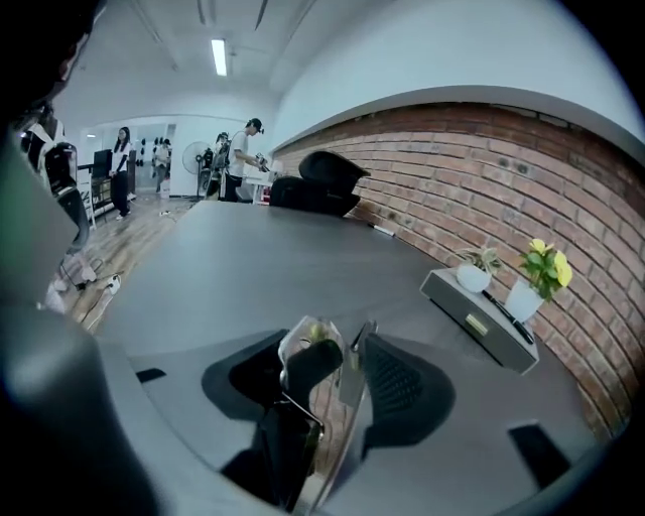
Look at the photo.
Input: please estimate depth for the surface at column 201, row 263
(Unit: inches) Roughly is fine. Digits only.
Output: 7
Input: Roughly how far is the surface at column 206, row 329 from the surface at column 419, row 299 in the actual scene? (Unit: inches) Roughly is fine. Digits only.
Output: 12
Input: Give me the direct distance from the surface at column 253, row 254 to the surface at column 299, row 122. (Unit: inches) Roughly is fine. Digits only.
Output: 79
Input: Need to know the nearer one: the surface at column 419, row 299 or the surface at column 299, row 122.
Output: surface at column 419, row 299
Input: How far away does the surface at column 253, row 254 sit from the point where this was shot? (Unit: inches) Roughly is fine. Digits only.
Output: 9
